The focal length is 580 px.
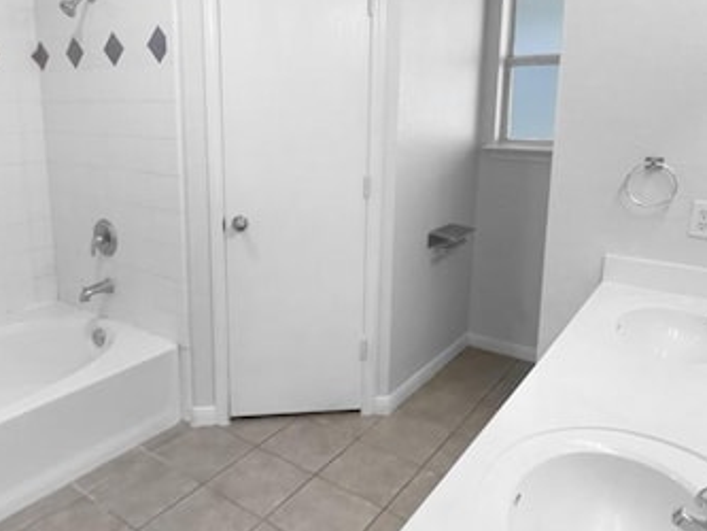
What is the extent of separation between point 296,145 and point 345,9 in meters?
0.56

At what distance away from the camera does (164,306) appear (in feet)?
8.22

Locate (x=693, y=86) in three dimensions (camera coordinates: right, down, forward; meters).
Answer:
(0.99, -0.53, 1.81)

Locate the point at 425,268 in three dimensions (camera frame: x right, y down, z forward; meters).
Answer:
(0.33, 0.01, 2.87)

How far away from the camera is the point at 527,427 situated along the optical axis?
1.10m

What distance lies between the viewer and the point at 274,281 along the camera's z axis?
8.18 ft

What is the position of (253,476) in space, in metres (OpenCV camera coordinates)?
(-0.39, 0.80, 2.23)

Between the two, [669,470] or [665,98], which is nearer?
[669,470]

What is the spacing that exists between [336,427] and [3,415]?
1.33 m

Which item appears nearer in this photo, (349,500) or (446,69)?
(349,500)

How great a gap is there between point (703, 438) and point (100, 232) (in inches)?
93.6

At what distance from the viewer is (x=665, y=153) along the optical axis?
6.18 feet

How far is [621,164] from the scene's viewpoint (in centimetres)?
195

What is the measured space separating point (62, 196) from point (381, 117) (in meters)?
1.63

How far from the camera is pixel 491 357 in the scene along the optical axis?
3389 millimetres

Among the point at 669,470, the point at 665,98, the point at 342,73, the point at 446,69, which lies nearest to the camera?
the point at 669,470

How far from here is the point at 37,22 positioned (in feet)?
8.61

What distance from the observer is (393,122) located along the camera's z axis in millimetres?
2377

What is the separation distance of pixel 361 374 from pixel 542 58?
6.11 feet

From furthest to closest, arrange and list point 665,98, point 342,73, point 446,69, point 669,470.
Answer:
1. point 446,69
2. point 342,73
3. point 665,98
4. point 669,470

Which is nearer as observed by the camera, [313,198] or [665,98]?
[665,98]

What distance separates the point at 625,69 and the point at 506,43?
1.39m

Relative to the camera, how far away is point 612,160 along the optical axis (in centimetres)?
197
